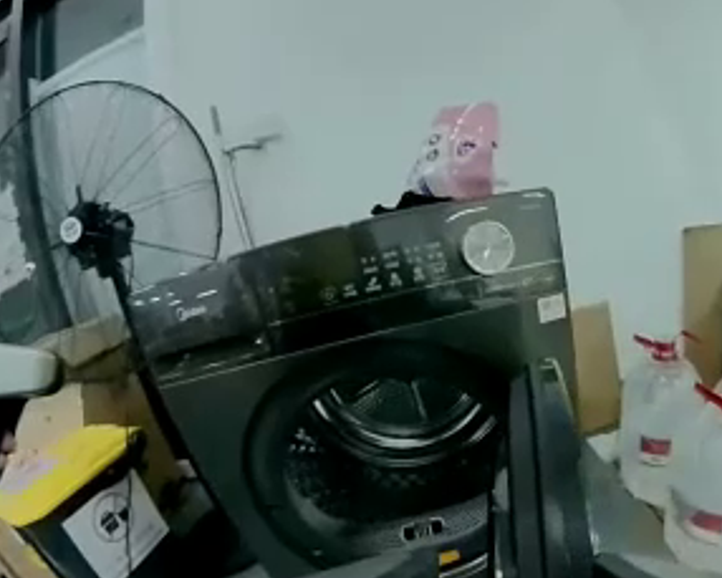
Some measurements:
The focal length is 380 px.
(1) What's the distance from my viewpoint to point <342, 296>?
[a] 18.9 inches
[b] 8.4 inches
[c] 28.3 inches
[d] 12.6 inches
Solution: a
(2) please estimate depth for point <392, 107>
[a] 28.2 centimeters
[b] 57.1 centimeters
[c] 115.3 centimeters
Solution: c
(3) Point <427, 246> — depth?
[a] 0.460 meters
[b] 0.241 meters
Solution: a
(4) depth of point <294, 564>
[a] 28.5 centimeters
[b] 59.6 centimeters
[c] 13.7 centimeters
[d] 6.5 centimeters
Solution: b
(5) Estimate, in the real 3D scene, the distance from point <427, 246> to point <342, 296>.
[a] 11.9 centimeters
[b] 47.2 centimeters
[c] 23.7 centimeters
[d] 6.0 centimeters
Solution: a
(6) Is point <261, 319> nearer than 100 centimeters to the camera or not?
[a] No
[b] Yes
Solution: b
